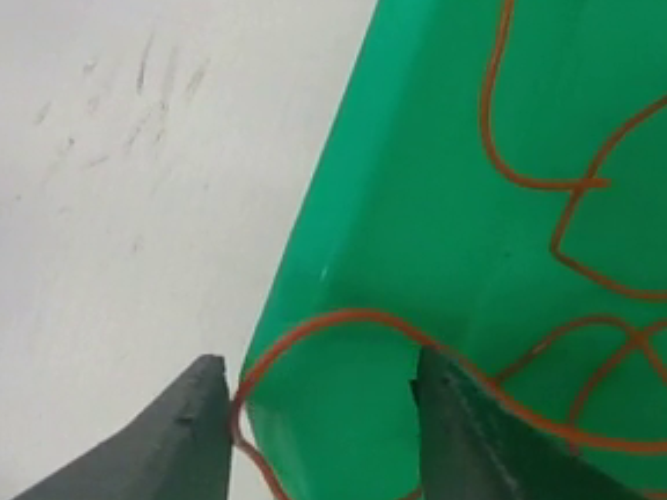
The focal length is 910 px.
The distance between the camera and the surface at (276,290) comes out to 5.7 inches.
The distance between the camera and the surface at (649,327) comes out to 7.5 inches.
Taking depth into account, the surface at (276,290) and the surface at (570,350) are 3.2 inches apart.
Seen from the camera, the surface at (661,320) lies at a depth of 7.5 inches.
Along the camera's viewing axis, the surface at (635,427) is 7.5 inches out.
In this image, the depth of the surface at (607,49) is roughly 8.1 inches.
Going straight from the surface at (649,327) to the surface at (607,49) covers 2.5 inches.
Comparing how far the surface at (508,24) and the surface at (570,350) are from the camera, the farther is the surface at (570,350).
